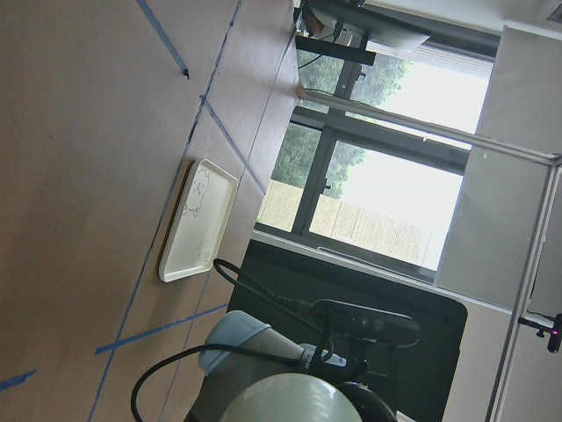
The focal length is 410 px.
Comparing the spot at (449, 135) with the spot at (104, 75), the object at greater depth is the spot at (449, 135).
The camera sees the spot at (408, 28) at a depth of 96.8 centimeters.
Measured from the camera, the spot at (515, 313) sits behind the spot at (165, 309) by 54.7 centimeters.
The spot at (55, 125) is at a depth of 35.4 centimeters.
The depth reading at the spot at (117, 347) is 61.5 centimeters.
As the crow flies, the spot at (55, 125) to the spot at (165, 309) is 49.8 centimeters.
